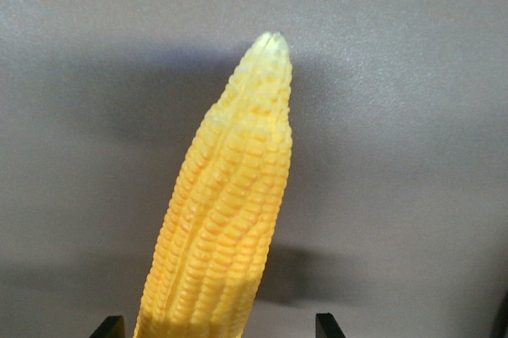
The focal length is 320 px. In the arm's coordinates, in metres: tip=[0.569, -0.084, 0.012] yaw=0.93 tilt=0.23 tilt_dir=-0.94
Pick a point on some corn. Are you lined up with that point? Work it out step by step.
Corn: pixel (220, 242)
Going straight down, the gripper lands at: (221, 319)
Error right in the picture ≈ 0.006 m
Error up in the picture ≈ 0.058 m
Picture right, in the arm's axes = (cos(yaw), sin(yaw)) = (cos(0.93), sin(0.93)) = (0.598, 0.802)
Picture up, in the arm's axes = (-sin(yaw), cos(yaw)) = (-0.802, 0.598)
Move = error right · picture right + error up · picture up = 0.006 · (0.598, 0.802) + 0.058 · (-0.802, 0.598) = (-0.043, 0.039) m
New position = tip + move = (0.569, -0.084) + (-0.043, 0.039) = (0.526, -0.045) m
Length of the move = √((-0.043)² + 0.039²) = 0.058 m
Lined up (within 0.02 m)? 0.058 ≥ 0.02, so no
